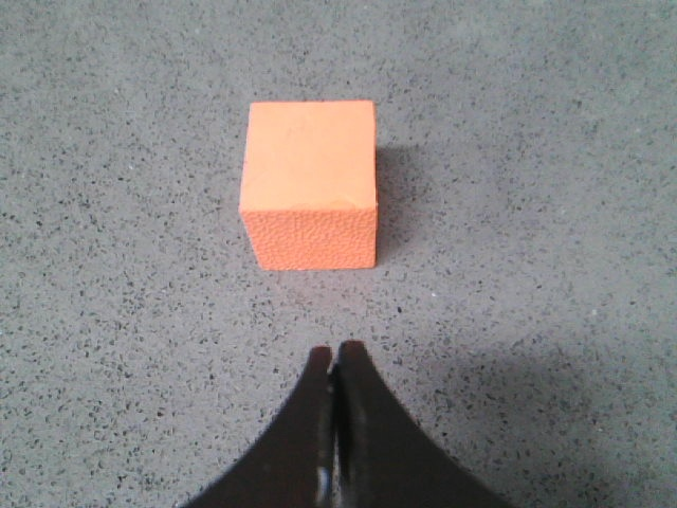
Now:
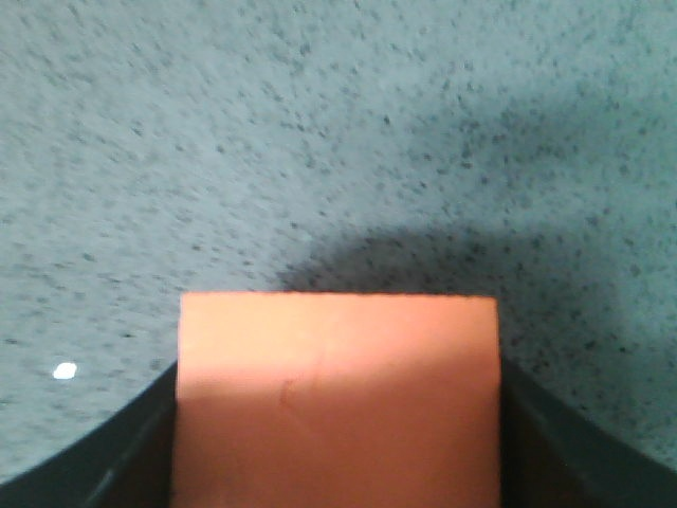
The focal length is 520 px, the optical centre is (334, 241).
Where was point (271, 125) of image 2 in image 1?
[283, 81]
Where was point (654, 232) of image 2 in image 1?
[489, 129]
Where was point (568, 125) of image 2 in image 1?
[444, 83]
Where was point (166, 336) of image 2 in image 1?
[216, 176]
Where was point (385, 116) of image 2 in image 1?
[346, 79]
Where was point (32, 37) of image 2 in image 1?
[153, 41]
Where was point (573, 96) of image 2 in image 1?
[447, 71]
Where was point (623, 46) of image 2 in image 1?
[472, 51]
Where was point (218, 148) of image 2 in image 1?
[253, 91]
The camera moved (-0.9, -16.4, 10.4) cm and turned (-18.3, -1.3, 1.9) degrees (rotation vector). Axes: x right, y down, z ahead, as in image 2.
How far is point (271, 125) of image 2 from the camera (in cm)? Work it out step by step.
In image 1: (283, 81)
Lens distortion: small
With the camera's turn undone = (283, 81) rotated by (18.3, 1.3, -1.9) degrees = (278, -126)
Parallax in y = -126 - 125 = -251 px
Pixels from centre = -126 - 241 = -367 px
Depth = (focal length × move down - pixels from centre × move ahead) / parallax = (520 × (-16.4) - (-367) × 10.4) / (-251) = (-8528 - (-3816.8)) / (-251) = -4711.2 / (-251) = 18.8 cm
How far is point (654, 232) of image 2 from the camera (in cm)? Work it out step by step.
In image 1: (489, 129)
Lens distortion: small
With the camera's turn undone = (489, 129) rotated by (18.3, 1.3, -1.9) degrees = (517, -73)
Parallax in y = -73 - 232 = -305 px
Pixels from centre = -73 - 241 = -314 px
Depth = (focal length × move down - pixels from centre × move ahead) / parallax = (520 × (-16.4) - (-314) × 10.4) / (-305) = (-8528 - (-3265.6)) / (-305) = -5262.4 / (-305) = 17.3 cm
